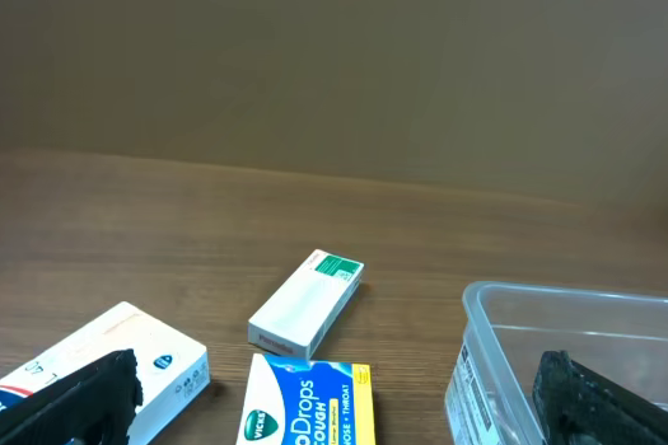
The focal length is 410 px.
Prompt: What distance lies between the white box at 289,326 and the tips of the gripper?
Response: About 21.6 centimetres

